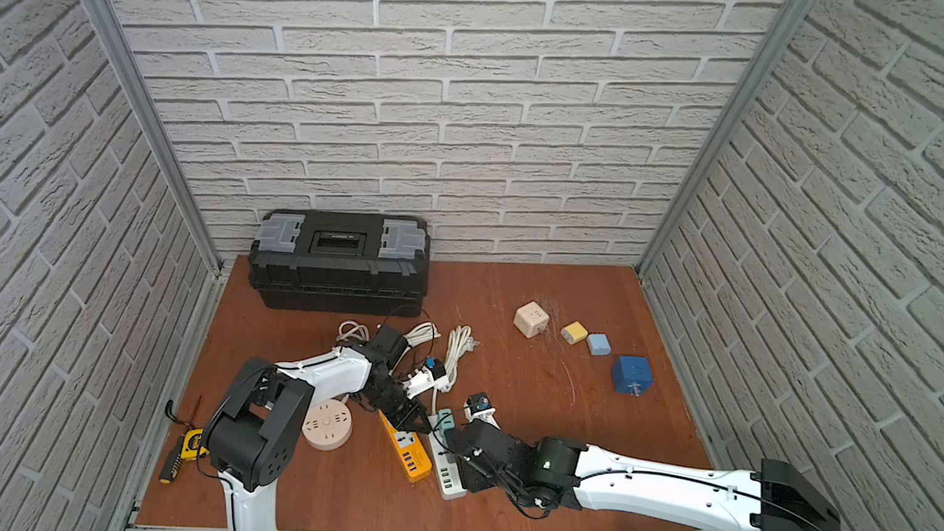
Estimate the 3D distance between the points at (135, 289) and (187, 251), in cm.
24.9
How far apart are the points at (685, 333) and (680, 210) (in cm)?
29.9
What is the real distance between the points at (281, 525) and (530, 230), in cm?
90.1
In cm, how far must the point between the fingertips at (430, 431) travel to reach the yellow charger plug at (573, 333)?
43.5
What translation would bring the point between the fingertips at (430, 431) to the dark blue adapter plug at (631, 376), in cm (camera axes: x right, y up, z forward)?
43.6, 10.0, 6.9
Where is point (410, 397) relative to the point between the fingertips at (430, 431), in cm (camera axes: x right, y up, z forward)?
-4.0, 7.9, -5.6
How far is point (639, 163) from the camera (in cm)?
103.6
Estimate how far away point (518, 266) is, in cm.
125.1
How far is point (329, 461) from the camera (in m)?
0.89
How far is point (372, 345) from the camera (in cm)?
80.7
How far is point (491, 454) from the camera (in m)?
0.59
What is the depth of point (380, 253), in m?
1.01
